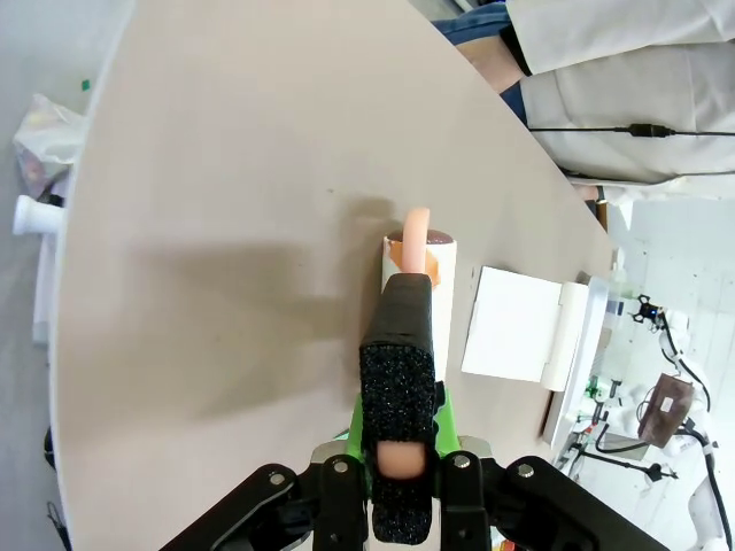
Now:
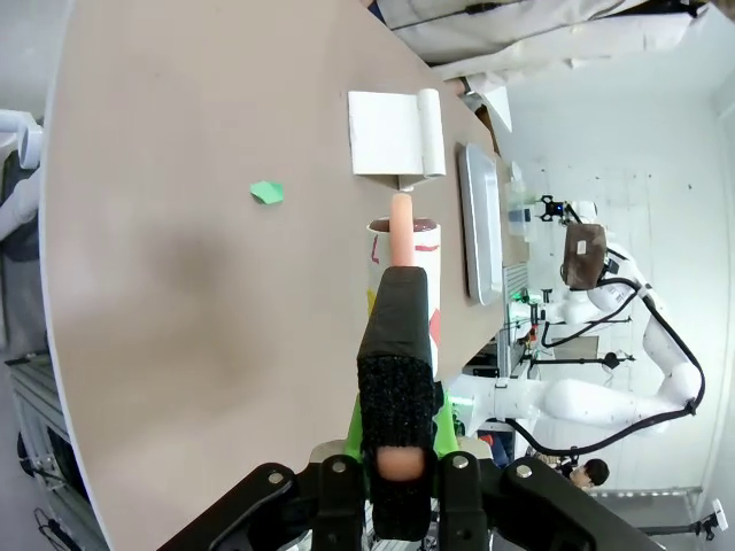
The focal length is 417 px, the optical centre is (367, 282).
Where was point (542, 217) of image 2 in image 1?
[634, 316]
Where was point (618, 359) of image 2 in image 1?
[661, 473]
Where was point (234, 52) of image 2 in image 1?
[343, 257]
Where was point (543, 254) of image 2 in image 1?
[623, 339]
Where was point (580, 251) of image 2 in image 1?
[664, 408]
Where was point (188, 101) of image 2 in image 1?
[262, 357]
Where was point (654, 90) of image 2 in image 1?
out of view
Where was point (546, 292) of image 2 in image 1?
[615, 383]
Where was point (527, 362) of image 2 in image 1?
[576, 451]
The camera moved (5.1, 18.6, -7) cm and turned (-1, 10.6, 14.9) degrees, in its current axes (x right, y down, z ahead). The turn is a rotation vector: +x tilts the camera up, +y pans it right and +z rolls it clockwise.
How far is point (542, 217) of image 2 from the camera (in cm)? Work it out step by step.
Match in image 1: (634, 316)
Lens distortion: too large to triangulate
Estimated depth ≈ 215.2 cm
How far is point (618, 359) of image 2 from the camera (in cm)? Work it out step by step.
Match in image 1: (661, 473)
Lens distortion: too large to triangulate
Estimated depth ≈ 227.5 cm
